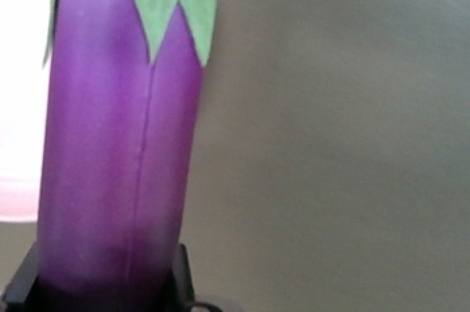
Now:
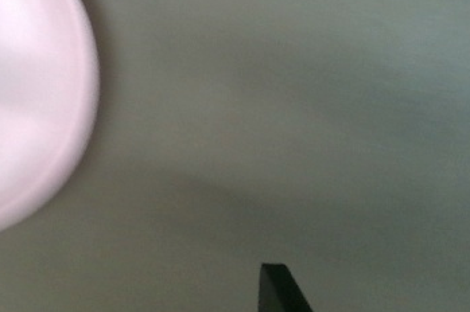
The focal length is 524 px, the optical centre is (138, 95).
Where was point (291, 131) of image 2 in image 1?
[429, 74]
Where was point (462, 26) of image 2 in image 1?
out of view
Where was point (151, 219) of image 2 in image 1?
[264, 186]
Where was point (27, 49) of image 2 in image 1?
hidden
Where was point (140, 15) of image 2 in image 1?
out of view
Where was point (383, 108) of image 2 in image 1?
out of view
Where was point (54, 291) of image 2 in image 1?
hidden
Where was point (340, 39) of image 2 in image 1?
out of view
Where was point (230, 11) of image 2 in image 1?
out of view
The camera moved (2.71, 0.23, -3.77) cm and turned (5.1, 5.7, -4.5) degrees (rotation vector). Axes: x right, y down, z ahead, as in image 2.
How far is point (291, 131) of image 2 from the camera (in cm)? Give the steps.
In image 1: (429, 74)
Lens distortion: small
Without the rotation = (429, 74) rotated by (-5.1, -5.7, 4.5) degrees = (364, 140)
Shift in x = 364 - 291 = 73 px
Pixels from centre = 364 - 138 = 226 px
Depth = (focal length · move right - pixels from centre · move ahead) / shift = (524 · 2.71 - 226 · (-3.77)) / 73 = (1420.04 - (-852.02)) / 73 = 2272.06 / 73 = 31.1 cm
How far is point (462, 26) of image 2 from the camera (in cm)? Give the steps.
In image 1: out of view, so can't triangulate
Depth by eye ≈ 28.7 cm
